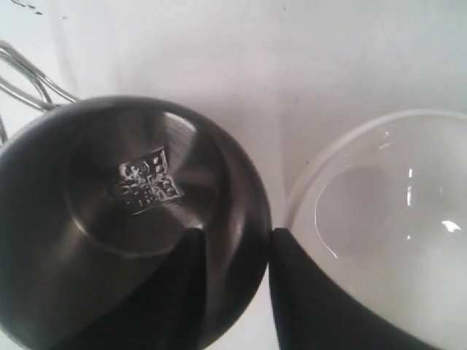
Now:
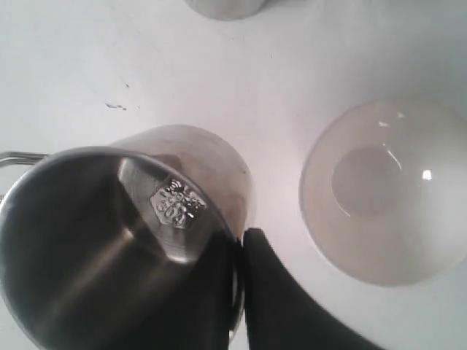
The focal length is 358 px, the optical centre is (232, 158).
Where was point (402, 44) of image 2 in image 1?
[450, 46]
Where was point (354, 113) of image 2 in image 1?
[369, 118]
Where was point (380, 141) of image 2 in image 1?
[388, 163]
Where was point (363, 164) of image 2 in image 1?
[359, 187]
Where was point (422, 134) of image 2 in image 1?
[437, 167]
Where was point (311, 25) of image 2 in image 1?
out of view
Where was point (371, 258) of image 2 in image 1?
hidden
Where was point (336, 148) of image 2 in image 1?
[334, 158]
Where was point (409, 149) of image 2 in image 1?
[418, 182]
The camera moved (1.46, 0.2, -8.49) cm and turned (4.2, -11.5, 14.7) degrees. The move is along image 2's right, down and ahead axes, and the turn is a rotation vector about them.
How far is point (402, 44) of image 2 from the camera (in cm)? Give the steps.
Match in image 1: (450, 46)
Lens distortion: small
With the camera's turn undone = (450, 46) rotated by (-4.2, 11.5, -14.7) degrees = (515, -8)
Shift in x = 515 - 402 = 113 px
Pixels from centre = 515 - 232 = 283 px
Depth = (focal length * move right - pixels from centre * move ahead) / shift = (358 * 1.46 - 283 * (-8.49)) / 113 = (522.68 - (-2402.67)) / 113 = 2925.35 / 113 = 25.9 cm
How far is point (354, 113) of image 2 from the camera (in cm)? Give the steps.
Match in image 1: (369, 118)
Lens distortion: small
With the camera's turn undone = (369, 118) rotated by (-4.2, 11.5, -14.7) degrees = (444, 95)
Shift in x = 444 - 354 = 90 px
Pixels from centre = 444 - 232 = 212 px
Depth = (focal length * move right - pixels from centre * move ahead) / shift = (358 * 1.46 - 212 * (-8.49)) / 90 = (522.68 - (-1799.88)) / 90 = 2322.56 / 90 = 25.8 cm
